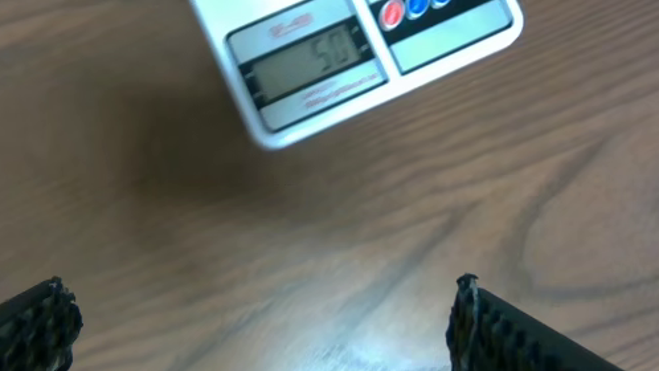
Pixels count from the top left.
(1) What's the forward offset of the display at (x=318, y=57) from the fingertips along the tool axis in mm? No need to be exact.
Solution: Counting only the direction the gripper points, the display at (x=318, y=57) is ahead of the jaw tips by 145 mm.
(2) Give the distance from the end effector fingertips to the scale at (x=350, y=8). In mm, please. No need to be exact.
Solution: Right now, the scale at (x=350, y=8) is 169 mm from the gripper tips.
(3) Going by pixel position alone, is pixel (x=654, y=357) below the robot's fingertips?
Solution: Yes.
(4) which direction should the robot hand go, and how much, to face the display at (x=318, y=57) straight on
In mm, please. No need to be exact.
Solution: The gripper is lined up with the display at (x=318, y=57) once it moves 26 mm to the right and 23 mm up.
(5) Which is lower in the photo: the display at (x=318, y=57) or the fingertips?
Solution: In the photo, the fingertips appear lower than the display at (x=318, y=57).
